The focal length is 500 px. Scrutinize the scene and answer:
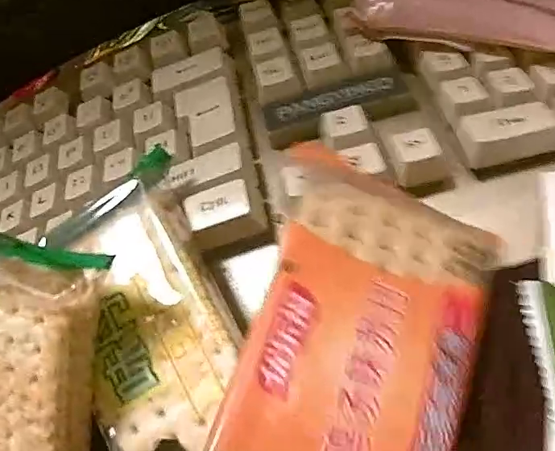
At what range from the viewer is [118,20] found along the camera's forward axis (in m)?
0.228

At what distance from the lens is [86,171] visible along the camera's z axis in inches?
7.44

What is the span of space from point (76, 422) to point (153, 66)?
6.28 inches

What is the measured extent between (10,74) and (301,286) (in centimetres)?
21.4

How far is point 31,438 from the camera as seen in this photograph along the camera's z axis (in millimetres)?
109

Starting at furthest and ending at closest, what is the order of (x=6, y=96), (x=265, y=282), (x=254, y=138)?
1. (x=6, y=96)
2. (x=254, y=138)
3. (x=265, y=282)

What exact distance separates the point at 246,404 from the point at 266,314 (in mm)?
20

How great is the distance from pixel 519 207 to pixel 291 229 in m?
0.079

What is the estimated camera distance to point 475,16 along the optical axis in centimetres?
16.5

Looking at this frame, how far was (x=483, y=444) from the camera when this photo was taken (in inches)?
4.31

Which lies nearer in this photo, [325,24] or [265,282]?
[265,282]

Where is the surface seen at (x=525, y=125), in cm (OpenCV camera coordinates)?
(7.9, -3.6, 14.7)

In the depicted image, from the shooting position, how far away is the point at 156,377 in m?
0.123

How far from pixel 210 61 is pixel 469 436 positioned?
169mm

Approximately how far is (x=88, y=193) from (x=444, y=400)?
5.76 inches

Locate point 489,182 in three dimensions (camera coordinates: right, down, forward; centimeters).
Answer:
(6.9, -1.6, 15.6)

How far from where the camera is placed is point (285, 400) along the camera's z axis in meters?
0.098

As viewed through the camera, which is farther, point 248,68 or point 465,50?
point 248,68

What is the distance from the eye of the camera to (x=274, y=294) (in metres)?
0.110

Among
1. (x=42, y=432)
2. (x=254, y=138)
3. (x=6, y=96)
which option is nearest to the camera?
(x=42, y=432)

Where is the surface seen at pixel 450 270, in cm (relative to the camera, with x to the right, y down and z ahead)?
(4.3, 1.0, 11.9)

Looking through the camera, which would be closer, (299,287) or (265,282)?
(299,287)

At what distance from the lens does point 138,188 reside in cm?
15.0
